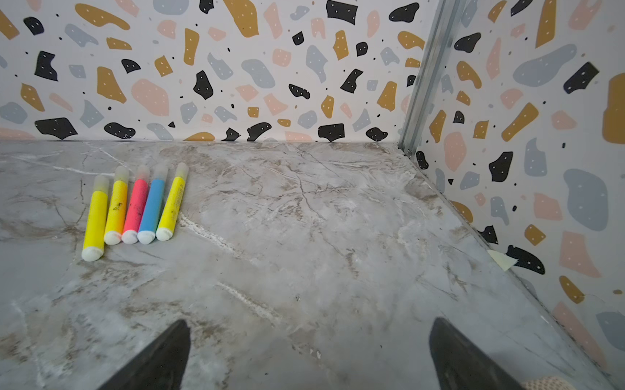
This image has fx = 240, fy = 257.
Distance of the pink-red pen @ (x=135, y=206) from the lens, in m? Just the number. 0.274
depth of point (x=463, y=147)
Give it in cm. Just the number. 40.5
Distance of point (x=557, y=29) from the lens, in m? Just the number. 0.275
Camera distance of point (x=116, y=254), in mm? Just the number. 240
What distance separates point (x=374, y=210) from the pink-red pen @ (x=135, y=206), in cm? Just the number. 28.6
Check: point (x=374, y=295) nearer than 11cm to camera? no
